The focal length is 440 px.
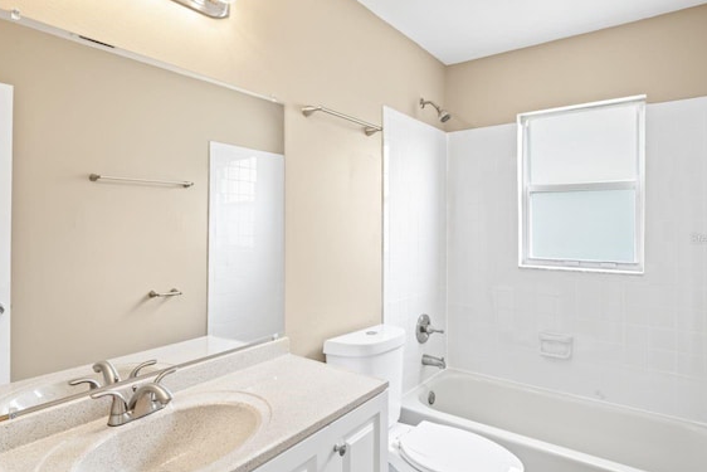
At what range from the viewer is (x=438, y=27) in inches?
101

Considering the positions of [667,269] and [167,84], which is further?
[667,269]

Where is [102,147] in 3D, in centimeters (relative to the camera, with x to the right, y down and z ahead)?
(-71, -25, 123)

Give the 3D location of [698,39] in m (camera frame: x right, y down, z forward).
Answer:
(1.82, -1.04, 2.34)

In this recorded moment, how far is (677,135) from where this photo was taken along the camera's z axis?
2.38 m

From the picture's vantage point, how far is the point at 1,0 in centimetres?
104

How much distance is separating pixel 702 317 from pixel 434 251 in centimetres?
149

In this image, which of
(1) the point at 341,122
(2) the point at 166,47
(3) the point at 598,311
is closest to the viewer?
(2) the point at 166,47

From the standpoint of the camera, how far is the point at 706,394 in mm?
2324

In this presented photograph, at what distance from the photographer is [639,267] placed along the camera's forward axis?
2517 mm

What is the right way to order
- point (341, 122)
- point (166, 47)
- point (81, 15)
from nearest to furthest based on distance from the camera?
point (81, 15)
point (166, 47)
point (341, 122)

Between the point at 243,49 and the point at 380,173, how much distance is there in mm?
1034

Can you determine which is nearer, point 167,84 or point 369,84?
point 167,84

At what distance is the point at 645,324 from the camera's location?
8.16 feet

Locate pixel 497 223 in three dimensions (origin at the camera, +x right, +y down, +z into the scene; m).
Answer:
(0.97, -0.08, 2.95)

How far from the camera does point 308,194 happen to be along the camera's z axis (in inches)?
76.9

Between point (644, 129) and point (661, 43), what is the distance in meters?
0.47

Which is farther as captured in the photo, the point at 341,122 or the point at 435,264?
the point at 435,264

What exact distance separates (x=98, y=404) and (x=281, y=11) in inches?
61.9

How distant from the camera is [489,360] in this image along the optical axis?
9.76 feet

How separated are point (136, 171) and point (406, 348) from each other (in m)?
1.90

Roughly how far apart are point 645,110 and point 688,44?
370 mm

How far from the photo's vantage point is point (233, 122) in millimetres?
1615
